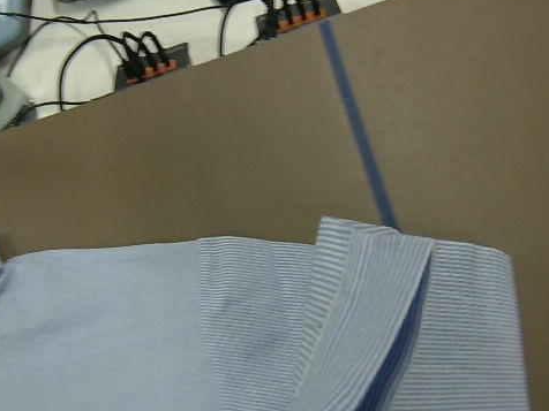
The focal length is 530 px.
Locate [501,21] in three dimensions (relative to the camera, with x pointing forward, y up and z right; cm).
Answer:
(44.0, 14.9, 18.3)

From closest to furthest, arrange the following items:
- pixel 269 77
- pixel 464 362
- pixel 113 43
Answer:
pixel 464 362
pixel 269 77
pixel 113 43

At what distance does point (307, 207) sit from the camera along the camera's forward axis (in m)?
0.417

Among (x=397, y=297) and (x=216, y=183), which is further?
(x=216, y=183)

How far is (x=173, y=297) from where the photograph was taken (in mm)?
412

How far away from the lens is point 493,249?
14.85 inches

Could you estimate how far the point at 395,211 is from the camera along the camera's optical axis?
0.402 metres

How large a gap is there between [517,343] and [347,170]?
168 mm

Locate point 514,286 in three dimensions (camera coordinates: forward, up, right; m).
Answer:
(0.366, -0.054, 0.161)

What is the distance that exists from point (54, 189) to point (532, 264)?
392 millimetres

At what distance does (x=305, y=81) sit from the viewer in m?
0.460

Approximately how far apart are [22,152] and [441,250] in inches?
15.14

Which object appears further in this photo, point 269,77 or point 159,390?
point 269,77

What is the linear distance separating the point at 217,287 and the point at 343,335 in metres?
0.230

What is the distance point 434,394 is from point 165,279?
0.212 metres

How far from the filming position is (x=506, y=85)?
16.50 inches

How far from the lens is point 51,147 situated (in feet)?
1.619

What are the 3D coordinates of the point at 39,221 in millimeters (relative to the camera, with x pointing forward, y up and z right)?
(466, -14, -209)

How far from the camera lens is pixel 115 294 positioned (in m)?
0.423

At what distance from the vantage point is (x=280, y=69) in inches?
18.49

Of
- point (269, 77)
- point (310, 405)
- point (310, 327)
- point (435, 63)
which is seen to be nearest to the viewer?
point (310, 405)

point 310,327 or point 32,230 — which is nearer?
point 310,327

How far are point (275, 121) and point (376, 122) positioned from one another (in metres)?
0.084
